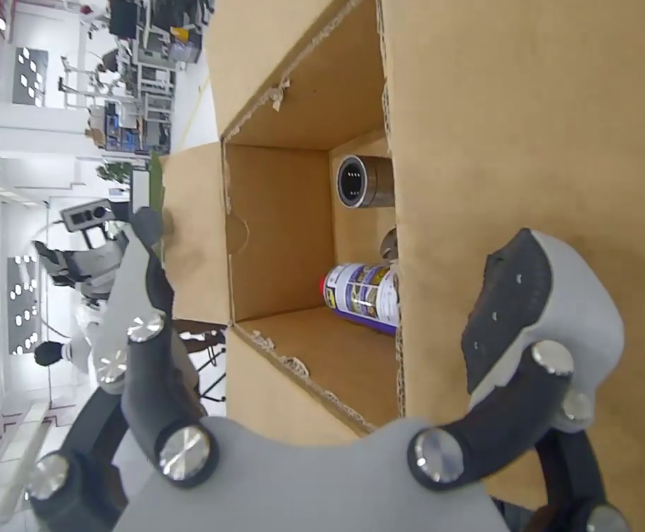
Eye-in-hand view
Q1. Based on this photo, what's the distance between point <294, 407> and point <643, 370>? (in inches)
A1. 8.4in.

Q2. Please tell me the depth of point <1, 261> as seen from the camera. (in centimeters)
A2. 541.8cm.

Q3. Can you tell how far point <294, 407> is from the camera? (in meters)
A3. 0.261m.

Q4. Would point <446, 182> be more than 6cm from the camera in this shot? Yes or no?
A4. Yes.

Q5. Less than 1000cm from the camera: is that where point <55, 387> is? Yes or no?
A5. Yes.

